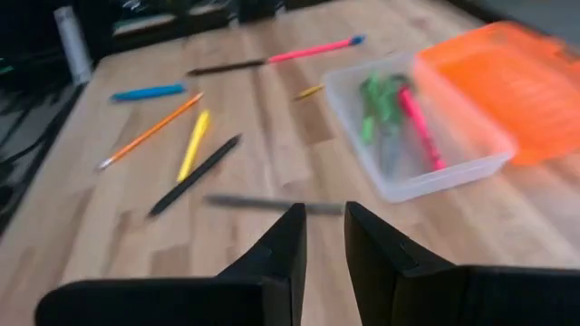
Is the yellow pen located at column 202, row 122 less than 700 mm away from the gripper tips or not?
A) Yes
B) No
A
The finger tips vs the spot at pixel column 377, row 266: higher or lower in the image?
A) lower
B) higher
B
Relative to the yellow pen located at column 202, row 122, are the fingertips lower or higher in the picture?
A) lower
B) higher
A
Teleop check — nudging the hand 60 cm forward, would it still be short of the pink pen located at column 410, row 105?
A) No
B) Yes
A
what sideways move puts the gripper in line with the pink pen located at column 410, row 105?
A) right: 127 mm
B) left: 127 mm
A
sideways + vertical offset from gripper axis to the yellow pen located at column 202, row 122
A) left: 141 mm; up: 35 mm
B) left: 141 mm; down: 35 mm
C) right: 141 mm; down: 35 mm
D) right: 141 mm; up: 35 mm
B
